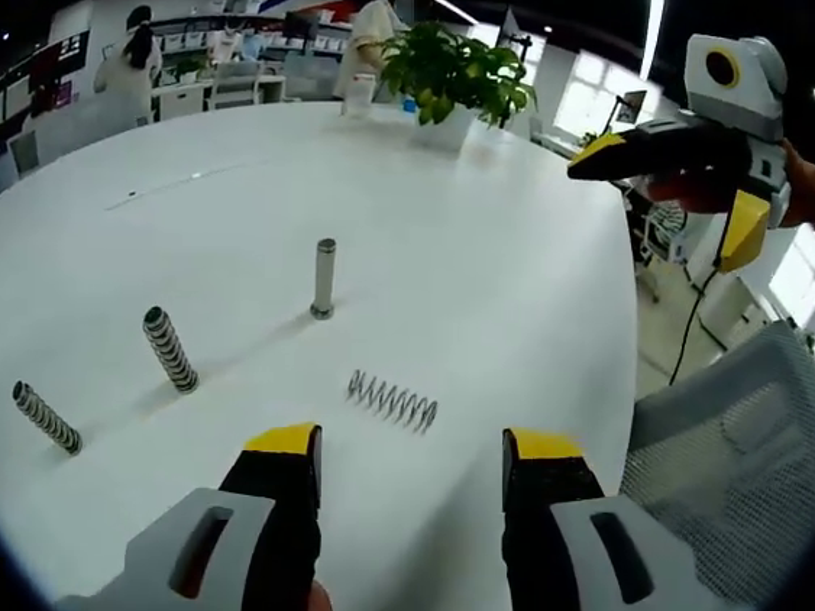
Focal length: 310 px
A straight line from the bare pin located at (323, 278) to the loose spring located at (393, 400) would be 8.7 cm long.
The longest side of the loose spring located at (393, 400) is approximately 5.4 cm.
From the lens, the loose spring located at (393, 400) is about 17.2 cm away.
